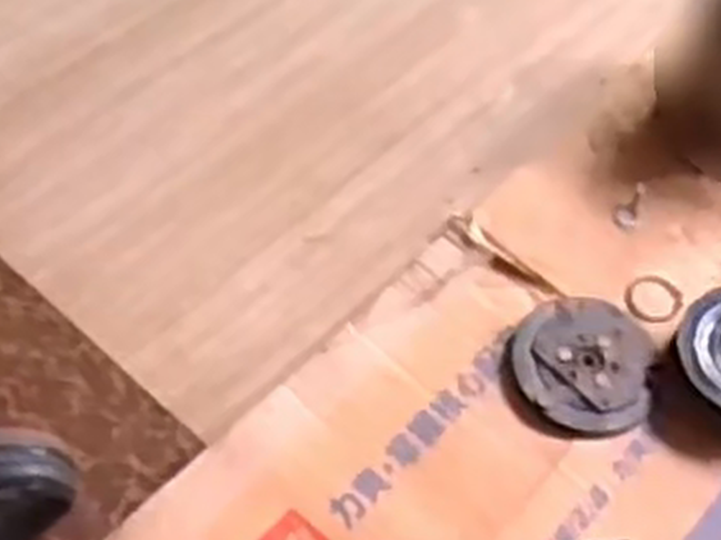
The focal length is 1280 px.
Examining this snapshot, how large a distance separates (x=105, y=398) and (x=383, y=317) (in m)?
0.20

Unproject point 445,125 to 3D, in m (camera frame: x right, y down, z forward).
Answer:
(0.069, -0.117, 1.037)

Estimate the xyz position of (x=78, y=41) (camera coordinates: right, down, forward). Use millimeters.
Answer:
(-238, -192, 1086)

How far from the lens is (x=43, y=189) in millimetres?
1000

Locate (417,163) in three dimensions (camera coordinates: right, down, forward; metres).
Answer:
(0.046, -0.084, 1.014)

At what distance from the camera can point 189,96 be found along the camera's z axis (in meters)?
1.04

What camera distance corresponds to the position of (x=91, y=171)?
100.8 cm

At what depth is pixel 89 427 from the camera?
0.87m

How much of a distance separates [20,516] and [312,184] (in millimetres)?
338

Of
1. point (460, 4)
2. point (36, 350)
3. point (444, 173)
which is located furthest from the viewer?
point (460, 4)

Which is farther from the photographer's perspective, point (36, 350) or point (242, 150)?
point (242, 150)

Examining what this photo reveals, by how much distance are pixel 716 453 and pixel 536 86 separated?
358 millimetres

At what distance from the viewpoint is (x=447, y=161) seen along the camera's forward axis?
1015 mm

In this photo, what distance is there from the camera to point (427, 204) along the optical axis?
98.4cm

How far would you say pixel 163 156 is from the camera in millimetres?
1014

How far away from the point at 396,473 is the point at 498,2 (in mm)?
481

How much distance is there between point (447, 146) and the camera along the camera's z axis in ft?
3.36

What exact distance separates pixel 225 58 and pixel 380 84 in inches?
5.10

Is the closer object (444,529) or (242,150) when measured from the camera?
(444,529)

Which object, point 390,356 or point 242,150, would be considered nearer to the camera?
point 390,356

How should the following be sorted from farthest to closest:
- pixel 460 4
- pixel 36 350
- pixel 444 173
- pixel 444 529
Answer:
pixel 460 4 → pixel 444 173 → pixel 36 350 → pixel 444 529

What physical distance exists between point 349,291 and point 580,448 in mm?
203

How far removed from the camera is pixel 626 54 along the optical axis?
3.532ft
